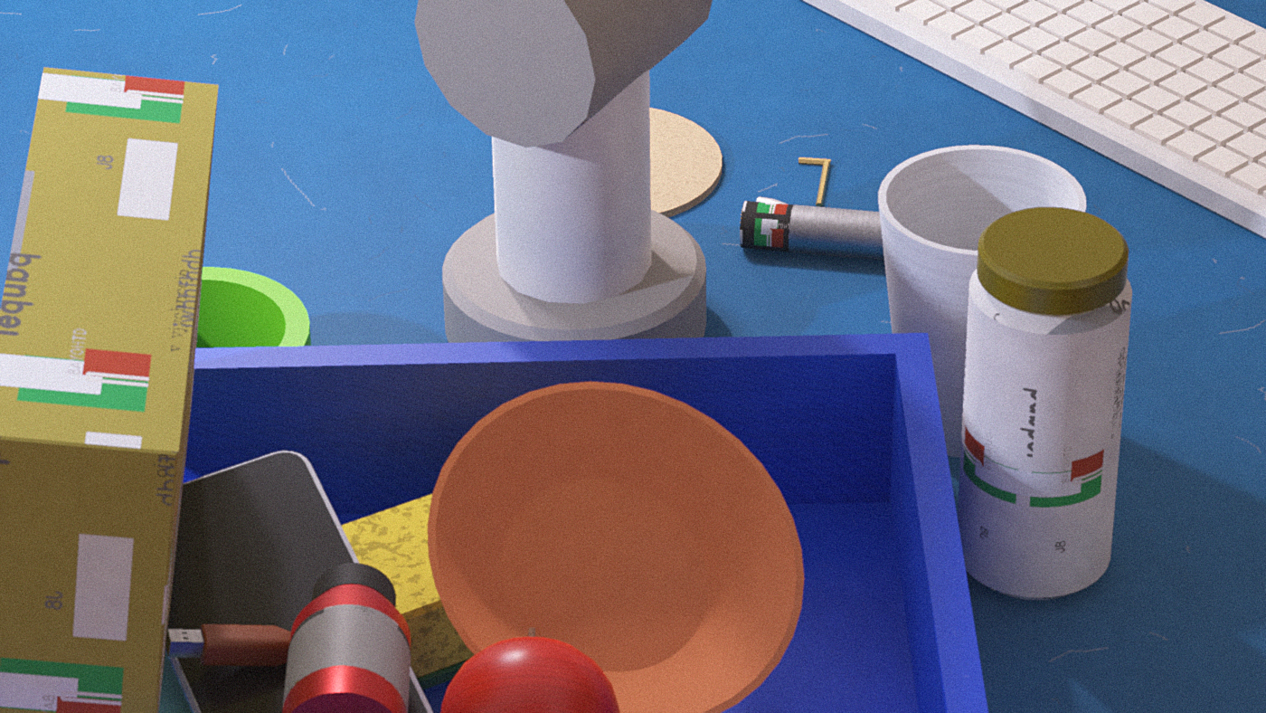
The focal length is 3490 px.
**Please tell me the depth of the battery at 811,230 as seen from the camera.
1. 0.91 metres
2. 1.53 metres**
2

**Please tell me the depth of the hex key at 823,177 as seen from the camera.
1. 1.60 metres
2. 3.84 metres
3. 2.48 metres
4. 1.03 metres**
1

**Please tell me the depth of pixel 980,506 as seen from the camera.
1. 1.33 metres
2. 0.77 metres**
1

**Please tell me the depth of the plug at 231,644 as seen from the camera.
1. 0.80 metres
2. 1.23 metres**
2

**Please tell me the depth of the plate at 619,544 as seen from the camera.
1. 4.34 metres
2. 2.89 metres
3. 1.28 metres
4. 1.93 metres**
3

